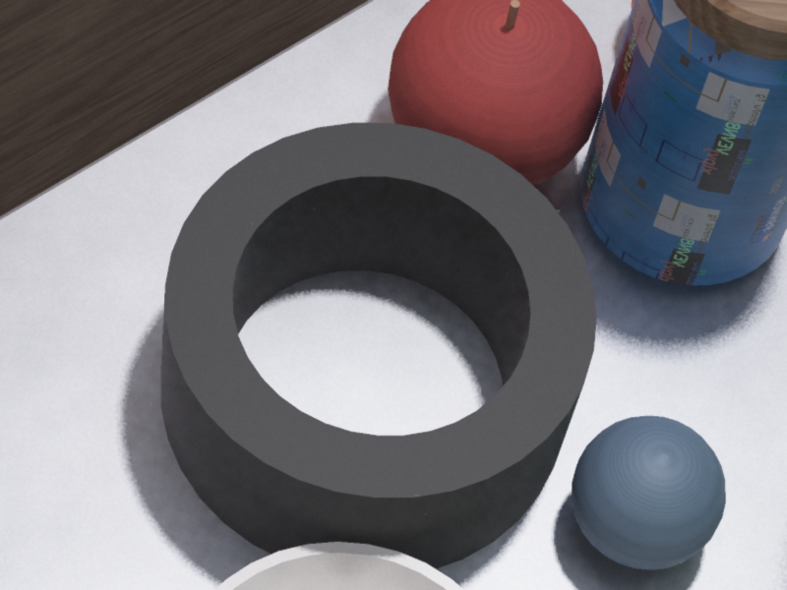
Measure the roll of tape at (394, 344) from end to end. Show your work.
True span ≈ 10.8 cm
Opposite edges: (163, 323), (589, 362)
Span in pixels = √((589 - 163)² + (362 - 323)²) = 428 px
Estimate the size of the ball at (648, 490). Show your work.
True span ≈ 3.9 cm
Opposite edges: (648, 415), (648, 568)
Span in pixels = 568 - 415 = 153 px
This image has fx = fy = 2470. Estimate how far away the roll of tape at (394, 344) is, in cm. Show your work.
Distance from the camera = focal length · true span / span in pixels = 2470 · 10.8 / 428 = 62.3 cm
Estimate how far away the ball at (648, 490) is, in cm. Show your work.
Distance from the camera = focal length · true span / span in pixels = 2470 · 3.9 / 153 = 63.0 cm
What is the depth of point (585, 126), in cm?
67.7
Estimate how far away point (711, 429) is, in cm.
67.3
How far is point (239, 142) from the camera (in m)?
0.704
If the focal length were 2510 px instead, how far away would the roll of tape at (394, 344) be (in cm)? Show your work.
Distance from the camera = focal length · true span / span in pixels = 2510 · 10.8 / 428 = 63.3 cm
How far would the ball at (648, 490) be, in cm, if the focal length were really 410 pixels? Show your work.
Distance from the camera = focal length · true span / span in pixels = 410 · 3.9 / 153 = 10.5 cm
